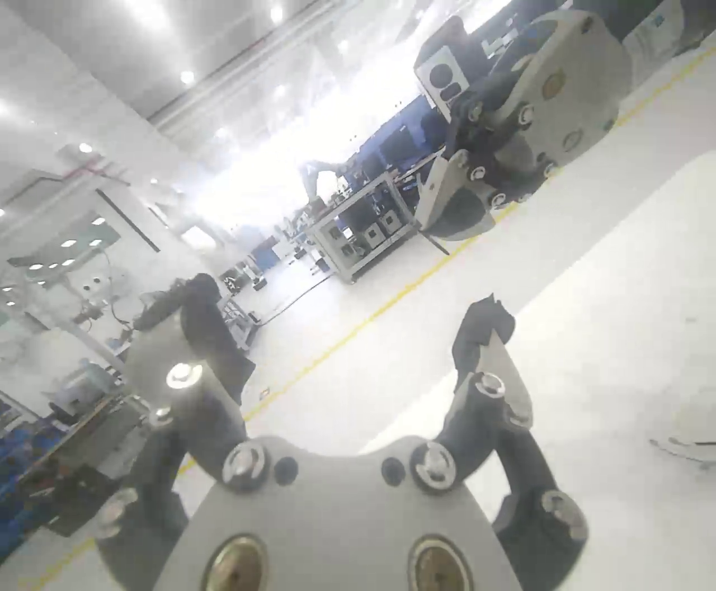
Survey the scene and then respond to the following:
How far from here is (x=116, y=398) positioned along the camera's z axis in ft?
10.00

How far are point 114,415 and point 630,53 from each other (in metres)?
4.51

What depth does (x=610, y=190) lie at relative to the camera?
5.382 feet

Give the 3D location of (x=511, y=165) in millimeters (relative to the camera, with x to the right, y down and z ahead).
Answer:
(106, -81, 159)

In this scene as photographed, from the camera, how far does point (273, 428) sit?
1850mm

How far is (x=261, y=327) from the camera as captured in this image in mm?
4501

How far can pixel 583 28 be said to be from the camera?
4.58 inches

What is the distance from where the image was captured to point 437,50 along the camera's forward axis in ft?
0.62

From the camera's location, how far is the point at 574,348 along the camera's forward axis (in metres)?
0.36

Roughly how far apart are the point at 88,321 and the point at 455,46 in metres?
4.81

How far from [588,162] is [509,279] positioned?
4.972ft

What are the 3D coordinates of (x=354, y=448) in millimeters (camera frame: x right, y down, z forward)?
(52, 802, 1293)

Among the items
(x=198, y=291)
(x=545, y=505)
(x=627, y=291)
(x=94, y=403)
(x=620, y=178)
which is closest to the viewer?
(x=545, y=505)

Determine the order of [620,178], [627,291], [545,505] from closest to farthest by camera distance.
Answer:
1. [545,505]
2. [627,291]
3. [620,178]

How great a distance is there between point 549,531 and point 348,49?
7.58 m

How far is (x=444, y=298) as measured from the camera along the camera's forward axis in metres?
1.84

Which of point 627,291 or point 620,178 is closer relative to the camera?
point 627,291

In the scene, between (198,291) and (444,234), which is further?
(444,234)

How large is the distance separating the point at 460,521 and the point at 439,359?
58.83 inches

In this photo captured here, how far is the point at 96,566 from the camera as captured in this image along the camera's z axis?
176.2 cm

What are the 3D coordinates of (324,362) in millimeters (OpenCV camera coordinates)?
(-177, 606, 2180)

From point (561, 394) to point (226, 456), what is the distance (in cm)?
41.6

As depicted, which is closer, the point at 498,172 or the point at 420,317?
the point at 498,172
